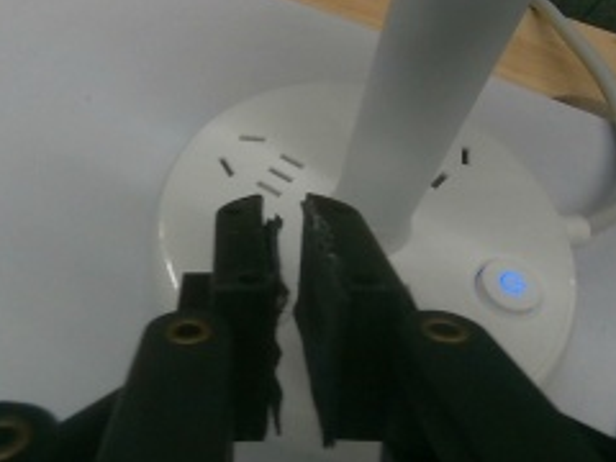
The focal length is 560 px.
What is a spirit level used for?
A spirit level is used to check whether a surface is perfectly horizontal or vertical.
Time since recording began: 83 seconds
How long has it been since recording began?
It has been 83 seconds since recording began.
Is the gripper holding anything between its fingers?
No, the gripper doesn't appear to be holding anything.
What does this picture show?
It shows a black robot gripper in front of a round white base with an upright post and a blue-lit button.
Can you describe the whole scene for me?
A black two-fingered gripper reaches over a round white base with a thick white post rising from it. Several short dark marks or slots are on the base, along with a round button that glows blue, and a pale cable runs off to the right. The base sits on a light grey or white surface, with a strip of wood visible at the top.
Say the depth of the slim white stem at [455, 47].
4.0 inches
